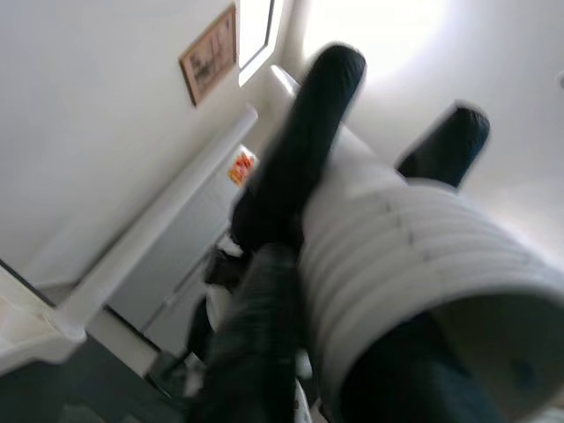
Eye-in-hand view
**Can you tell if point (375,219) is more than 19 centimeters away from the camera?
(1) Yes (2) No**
(2)

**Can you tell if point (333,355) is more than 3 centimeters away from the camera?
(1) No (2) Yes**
(2)

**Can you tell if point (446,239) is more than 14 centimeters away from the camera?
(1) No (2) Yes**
(1)

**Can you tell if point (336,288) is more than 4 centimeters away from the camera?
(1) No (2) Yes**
(2)

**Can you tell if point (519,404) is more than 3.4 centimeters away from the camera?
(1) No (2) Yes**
(2)

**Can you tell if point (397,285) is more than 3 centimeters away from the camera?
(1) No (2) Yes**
(2)

